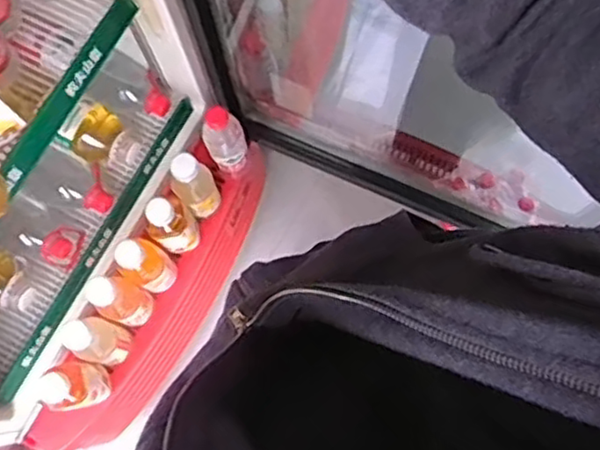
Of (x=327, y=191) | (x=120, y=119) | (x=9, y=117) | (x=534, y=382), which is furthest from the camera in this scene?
(x=327, y=191)

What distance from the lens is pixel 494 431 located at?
0.772 feet

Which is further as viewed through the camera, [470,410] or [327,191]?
[327,191]

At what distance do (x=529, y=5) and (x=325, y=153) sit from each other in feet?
2.75

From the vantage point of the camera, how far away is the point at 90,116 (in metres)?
1.06

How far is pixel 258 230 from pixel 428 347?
1.20 metres

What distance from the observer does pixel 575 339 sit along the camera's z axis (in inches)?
8.78

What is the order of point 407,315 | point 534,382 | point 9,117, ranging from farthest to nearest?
point 9,117 > point 407,315 > point 534,382

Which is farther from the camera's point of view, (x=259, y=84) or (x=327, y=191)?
(x=327, y=191)

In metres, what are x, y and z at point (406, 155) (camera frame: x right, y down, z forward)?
(0.188, -0.123, 1.158)

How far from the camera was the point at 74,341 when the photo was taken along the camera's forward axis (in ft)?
3.10

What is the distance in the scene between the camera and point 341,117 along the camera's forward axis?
1124 mm

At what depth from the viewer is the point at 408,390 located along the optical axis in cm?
28.1

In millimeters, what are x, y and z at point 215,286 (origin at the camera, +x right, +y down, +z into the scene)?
(-165, 120, 1311)

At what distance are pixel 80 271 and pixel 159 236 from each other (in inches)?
5.74

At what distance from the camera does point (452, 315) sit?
0.27 metres

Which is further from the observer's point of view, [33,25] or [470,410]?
[33,25]

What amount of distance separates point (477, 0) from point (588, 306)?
0.518 ft

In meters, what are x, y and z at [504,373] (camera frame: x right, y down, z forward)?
(0.075, 0.055, 0.239)

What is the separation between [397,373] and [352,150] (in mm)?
883

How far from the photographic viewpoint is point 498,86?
348 millimetres

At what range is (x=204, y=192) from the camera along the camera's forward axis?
109.1cm

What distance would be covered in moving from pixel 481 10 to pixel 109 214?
87.1cm
